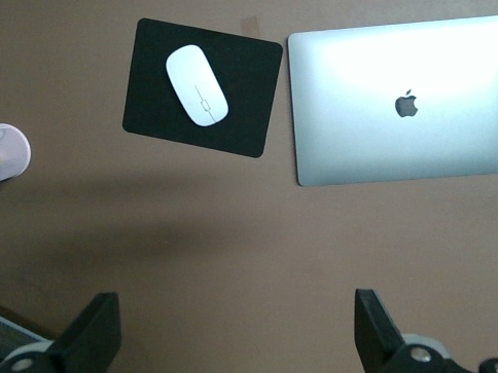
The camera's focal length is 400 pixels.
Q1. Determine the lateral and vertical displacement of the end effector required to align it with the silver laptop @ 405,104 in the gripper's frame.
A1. right 0.201 m, up 0.090 m

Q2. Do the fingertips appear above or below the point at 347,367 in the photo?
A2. above

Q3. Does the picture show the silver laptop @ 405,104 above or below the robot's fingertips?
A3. above

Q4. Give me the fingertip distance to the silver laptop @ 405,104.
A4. 0.442 m

